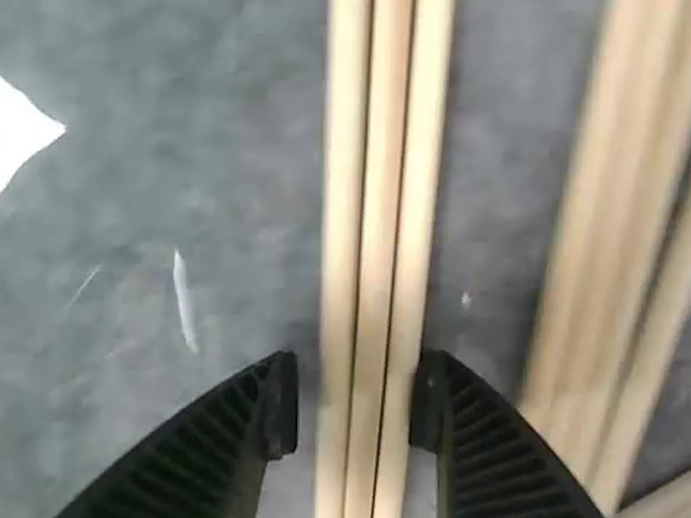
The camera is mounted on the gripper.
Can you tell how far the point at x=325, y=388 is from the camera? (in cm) 11.9 cm
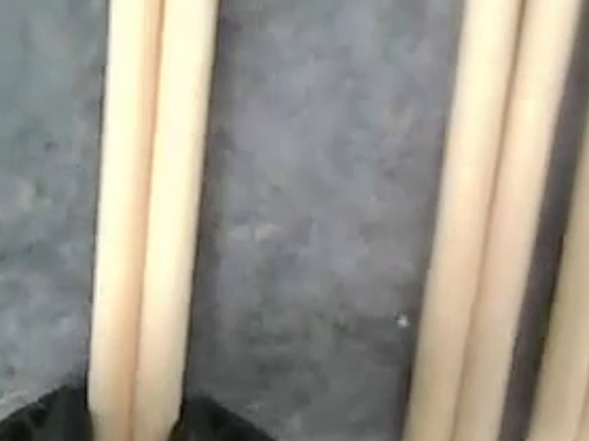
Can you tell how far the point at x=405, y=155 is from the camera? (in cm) 11.4 cm
